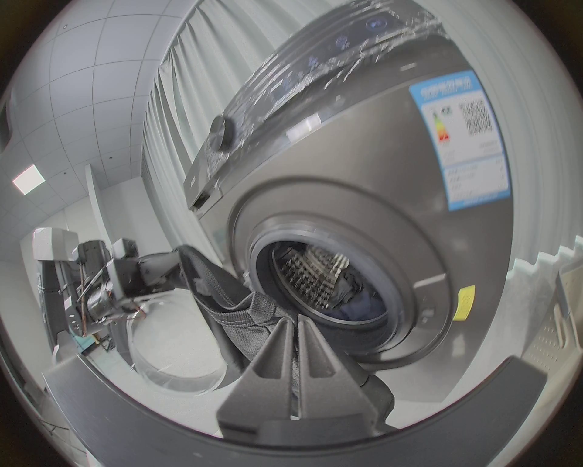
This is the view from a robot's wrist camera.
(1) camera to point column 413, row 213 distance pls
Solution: About 124 millimeters.
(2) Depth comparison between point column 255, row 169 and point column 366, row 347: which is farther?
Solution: Point column 366, row 347.
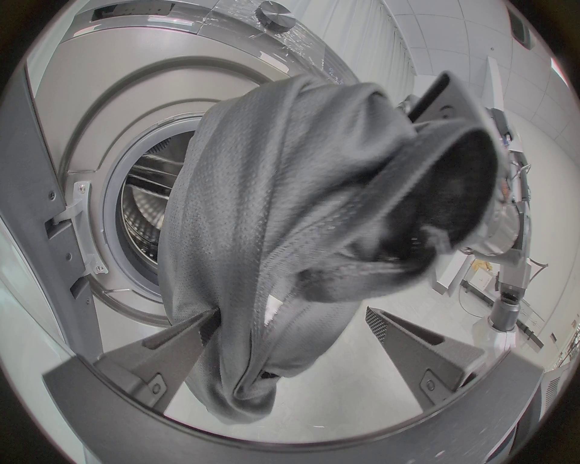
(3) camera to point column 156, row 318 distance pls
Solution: About 220 millimeters.
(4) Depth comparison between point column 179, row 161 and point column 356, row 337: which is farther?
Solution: Point column 356, row 337.
